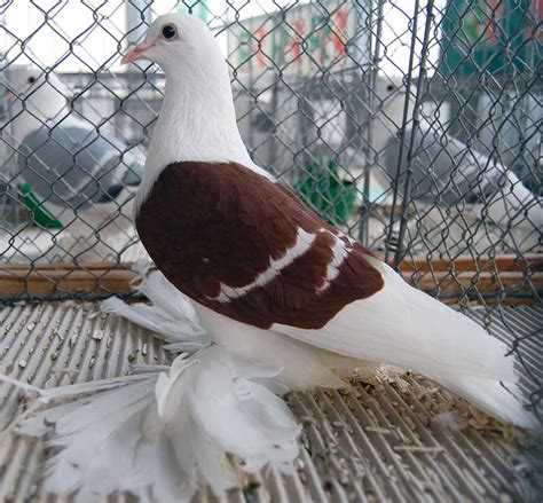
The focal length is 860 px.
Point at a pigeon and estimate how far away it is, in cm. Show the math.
Pixel: (284, 251)
Edge pixels: (123, 62), (528, 426)
Span in the image = √((528 − 123)² + (426 − 62)²) = 545 px
True span ≈ 33.0 cm
Distance = focal length × true span ÷ span in the image = 860 × 33.0 ÷ 545 = 52.1 cm
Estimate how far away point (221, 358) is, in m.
0.533
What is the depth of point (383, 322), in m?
0.506
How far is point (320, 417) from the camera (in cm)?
53.3
